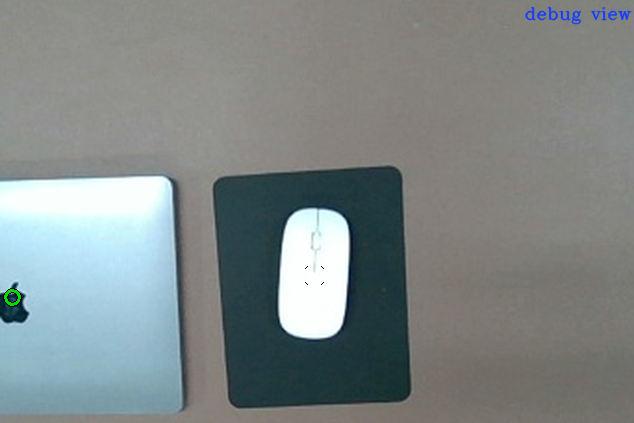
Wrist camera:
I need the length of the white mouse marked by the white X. About 11.3 cm
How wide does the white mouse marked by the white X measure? About 5.9 cm
